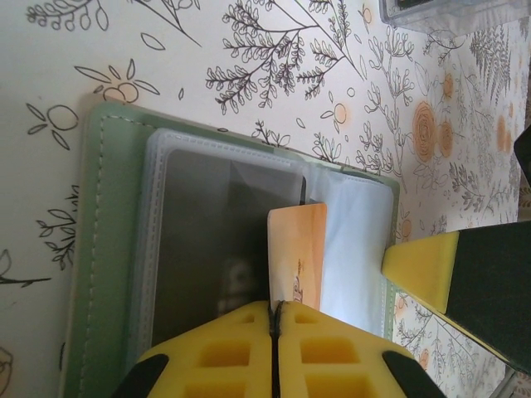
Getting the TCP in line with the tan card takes 7 millimetres right and 17 millimetres up.
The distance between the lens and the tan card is 107 millimetres.
